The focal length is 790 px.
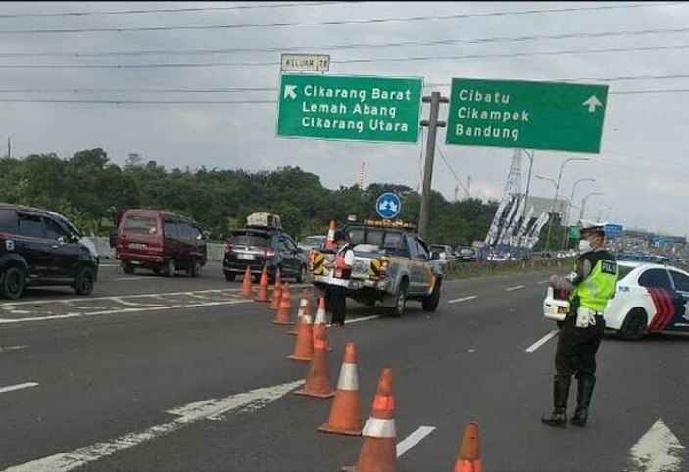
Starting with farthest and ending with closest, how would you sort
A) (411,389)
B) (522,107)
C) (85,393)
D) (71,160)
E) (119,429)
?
(71,160) > (522,107) > (411,389) > (85,393) > (119,429)

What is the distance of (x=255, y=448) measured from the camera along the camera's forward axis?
638 centimetres

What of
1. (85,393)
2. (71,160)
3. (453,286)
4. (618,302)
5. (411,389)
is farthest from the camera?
(71,160)

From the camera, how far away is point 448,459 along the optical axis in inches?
250

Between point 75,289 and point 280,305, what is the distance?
5.26 metres

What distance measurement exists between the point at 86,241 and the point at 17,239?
3.14 m

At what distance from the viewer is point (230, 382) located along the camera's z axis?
902cm

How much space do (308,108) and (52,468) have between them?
2134 cm

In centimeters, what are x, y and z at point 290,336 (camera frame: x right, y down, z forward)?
(-90, 169, 1330)

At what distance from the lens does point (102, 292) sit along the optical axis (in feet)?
61.4

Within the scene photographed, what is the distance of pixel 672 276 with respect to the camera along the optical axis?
16.4m

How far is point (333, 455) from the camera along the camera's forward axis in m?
6.28

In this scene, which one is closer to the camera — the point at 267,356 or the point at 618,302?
the point at 267,356

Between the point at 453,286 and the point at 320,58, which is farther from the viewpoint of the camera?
the point at 453,286

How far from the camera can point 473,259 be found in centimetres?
6488

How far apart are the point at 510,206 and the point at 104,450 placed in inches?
2836

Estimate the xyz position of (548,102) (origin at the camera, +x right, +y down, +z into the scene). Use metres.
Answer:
(6.32, -4.15, 24.59)

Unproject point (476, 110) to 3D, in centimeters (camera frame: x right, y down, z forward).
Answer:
(423, -403, 2534)

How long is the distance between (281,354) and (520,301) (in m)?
16.9

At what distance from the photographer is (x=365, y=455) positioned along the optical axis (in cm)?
561

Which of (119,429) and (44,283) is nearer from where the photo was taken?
(119,429)

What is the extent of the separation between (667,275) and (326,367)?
10.4 meters

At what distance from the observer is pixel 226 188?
71.1m
